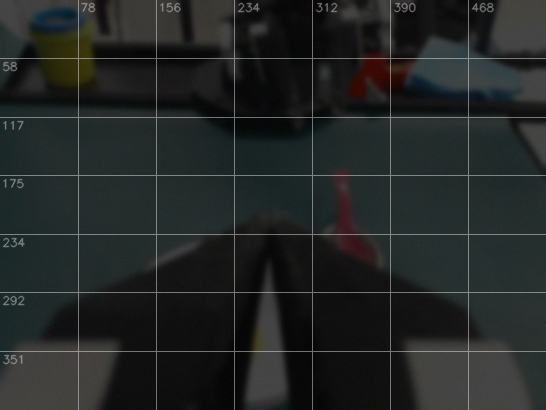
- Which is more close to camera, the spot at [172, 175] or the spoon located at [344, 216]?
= spoon located at [344, 216]
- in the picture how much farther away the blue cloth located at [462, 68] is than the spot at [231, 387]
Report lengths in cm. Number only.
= 74.9
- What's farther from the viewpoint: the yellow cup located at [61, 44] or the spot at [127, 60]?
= spot at [127, 60]
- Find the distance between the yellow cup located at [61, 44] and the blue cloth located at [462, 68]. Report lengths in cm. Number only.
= 52.5
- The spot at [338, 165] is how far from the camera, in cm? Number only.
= 65.0
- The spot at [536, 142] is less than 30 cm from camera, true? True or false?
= false
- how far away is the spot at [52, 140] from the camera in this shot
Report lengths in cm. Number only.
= 67.3
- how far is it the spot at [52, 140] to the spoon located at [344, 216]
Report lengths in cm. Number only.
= 35.2
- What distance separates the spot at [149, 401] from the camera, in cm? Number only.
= 5.4
